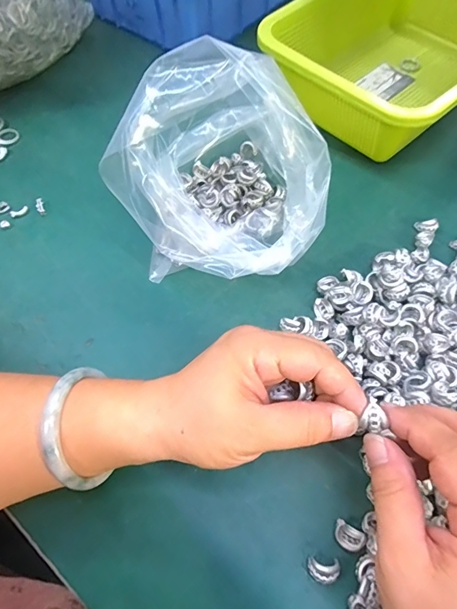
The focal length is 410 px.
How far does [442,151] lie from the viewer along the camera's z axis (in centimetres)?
41.0

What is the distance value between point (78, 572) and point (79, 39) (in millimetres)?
566

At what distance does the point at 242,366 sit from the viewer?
0.661ft

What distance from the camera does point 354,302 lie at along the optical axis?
1.014 feet

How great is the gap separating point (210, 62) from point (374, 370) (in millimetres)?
234

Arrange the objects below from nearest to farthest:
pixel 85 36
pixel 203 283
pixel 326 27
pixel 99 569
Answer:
1. pixel 99 569
2. pixel 203 283
3. pixel 326 27
4. pixel 85 36

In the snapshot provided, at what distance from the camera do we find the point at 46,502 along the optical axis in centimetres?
26.2

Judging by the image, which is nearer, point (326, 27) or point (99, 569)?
point (99, 569)

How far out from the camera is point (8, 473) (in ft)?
0.73

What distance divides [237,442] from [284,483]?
0.09m

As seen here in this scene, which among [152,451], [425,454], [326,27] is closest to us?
[425,454]

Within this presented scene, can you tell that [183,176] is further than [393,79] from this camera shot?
No

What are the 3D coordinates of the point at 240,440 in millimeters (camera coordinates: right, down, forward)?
(6, 65, 194)

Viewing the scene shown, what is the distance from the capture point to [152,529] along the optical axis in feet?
0.84

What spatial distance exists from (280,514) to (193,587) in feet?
0.21

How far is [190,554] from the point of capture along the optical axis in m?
0.25

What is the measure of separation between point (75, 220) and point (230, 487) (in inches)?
10.40

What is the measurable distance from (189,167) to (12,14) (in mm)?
214

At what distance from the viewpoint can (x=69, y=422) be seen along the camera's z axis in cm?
21.7

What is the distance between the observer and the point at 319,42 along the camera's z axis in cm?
44.6

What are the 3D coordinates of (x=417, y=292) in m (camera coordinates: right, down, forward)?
(0.146, -0.009, 0.314)

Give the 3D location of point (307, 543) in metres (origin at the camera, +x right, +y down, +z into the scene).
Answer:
(0.048, 0.146, 0.250)

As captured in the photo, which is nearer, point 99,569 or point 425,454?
point 425,454
